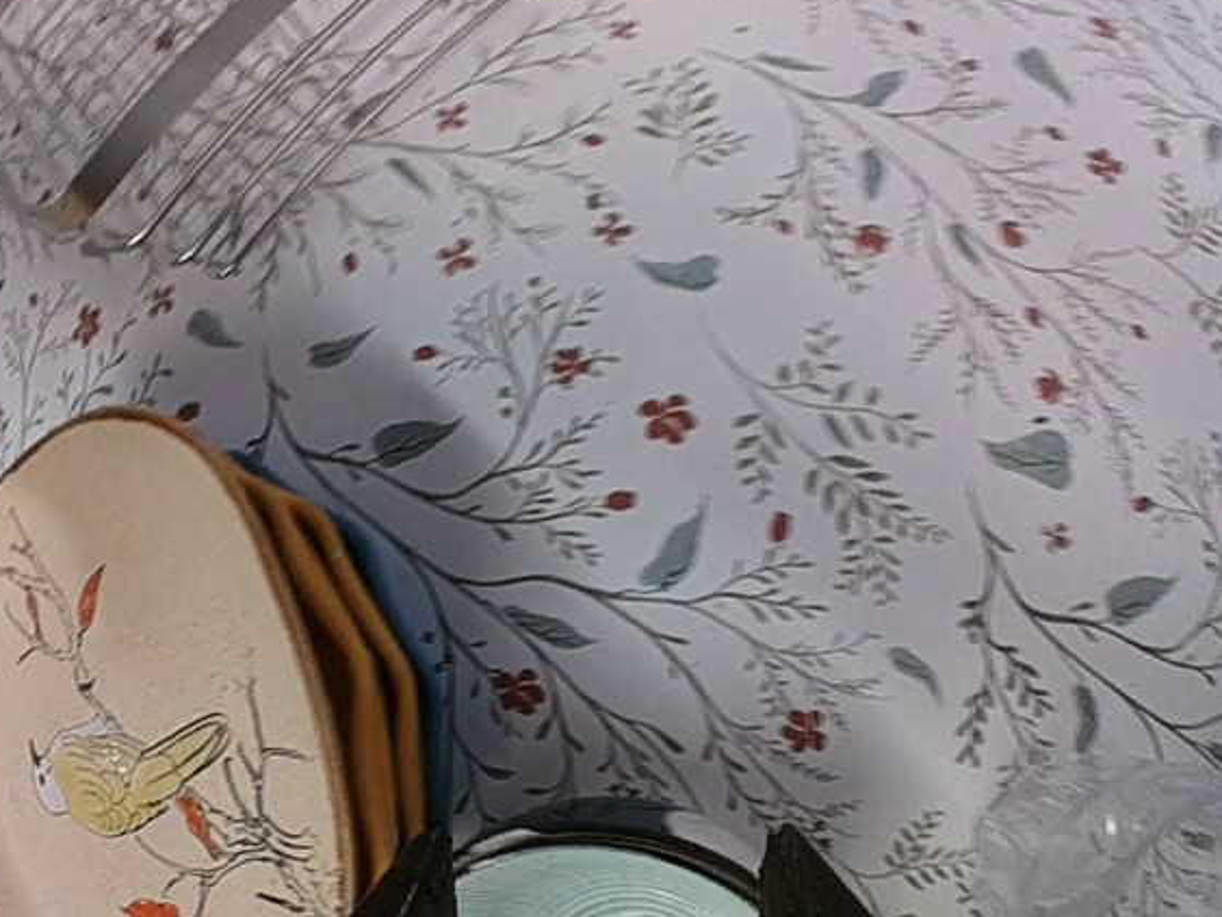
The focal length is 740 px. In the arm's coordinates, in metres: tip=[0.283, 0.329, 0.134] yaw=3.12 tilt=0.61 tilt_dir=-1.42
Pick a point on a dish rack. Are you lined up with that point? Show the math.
Dish rack: pixel (170, 109)
Spot straight below the gripper: (653, 722)
Error right in the image ≈ -0.107 m
Error up in the image ≈ 0.157 m
Image right, in the arm's axes = (cos(yaw), sin(yaw)) = (cos(3.12), sin(3.12)) = (-1.000, 0.022)
Image up, in the arm's axes = (-sin(yaw), cos(yaw)) = (-0.022, -1.000)
Move = error right * image right + error up * image up = -0.107 * (-1.000, 0.022) + 0.157 * (-0.022, -1.000) = (0.104, -0.159) m
New position = tip + move = (0.283, 0.329) + (0.104, -0.159) = (0.387, 0.170) m
Distance to move = sqrt(0.104^2 + (-0.159)^2) = 0.190 m
Lined up (within 0.02 m)? 0.190 >= 0.02, so no
